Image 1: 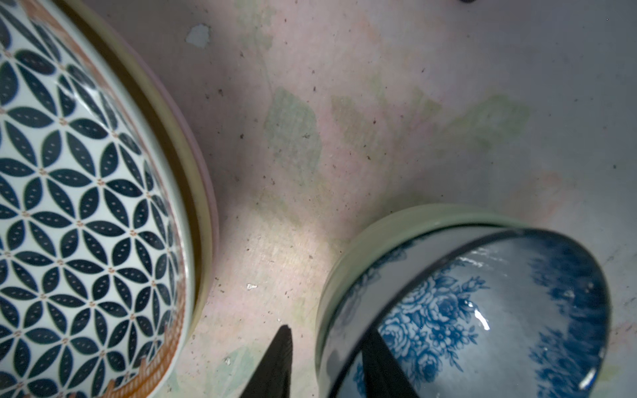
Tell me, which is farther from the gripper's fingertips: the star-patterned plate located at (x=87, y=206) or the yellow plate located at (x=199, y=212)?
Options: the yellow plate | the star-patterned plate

the star-patterned plate

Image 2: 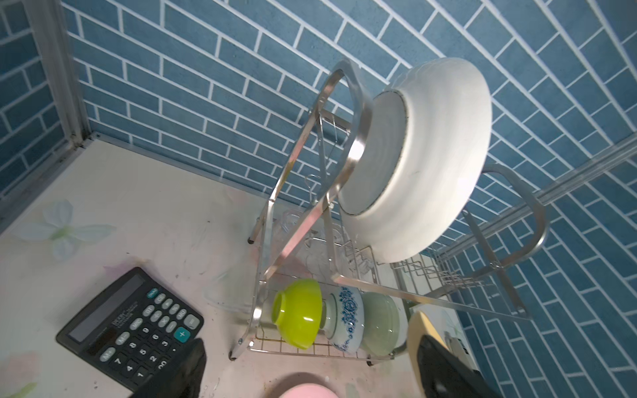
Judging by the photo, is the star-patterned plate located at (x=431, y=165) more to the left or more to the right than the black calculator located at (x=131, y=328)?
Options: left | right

right

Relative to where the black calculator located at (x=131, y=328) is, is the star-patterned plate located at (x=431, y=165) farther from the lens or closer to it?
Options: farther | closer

closer

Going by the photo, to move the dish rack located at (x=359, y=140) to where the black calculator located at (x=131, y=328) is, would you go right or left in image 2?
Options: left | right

left

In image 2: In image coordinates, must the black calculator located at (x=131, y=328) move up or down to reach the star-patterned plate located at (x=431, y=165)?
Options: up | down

up

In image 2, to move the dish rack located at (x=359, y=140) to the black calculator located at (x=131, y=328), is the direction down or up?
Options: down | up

down

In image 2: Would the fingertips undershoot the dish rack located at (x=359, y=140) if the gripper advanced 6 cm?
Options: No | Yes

Yes

